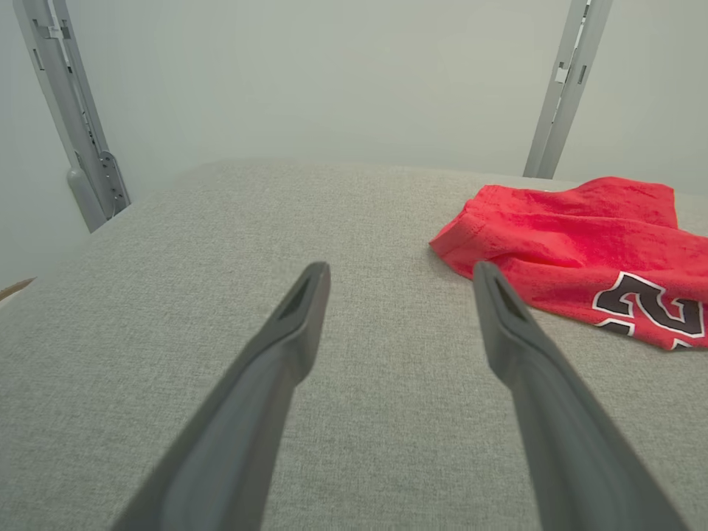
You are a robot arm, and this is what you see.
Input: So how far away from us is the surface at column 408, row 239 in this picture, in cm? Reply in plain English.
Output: Roughly 33.6 centimeters.
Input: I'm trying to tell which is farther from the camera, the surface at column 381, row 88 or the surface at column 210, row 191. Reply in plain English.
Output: Probably the surface at column 381, row 88.
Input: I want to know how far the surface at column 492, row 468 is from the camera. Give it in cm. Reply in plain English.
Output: 18.9 centimeters.
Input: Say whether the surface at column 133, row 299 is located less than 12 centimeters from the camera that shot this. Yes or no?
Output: No
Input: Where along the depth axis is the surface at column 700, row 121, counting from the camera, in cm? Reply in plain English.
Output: I'd estimate 68.1 centimeters.
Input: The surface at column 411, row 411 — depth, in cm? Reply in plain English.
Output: Roughly 21.1 centimeters.
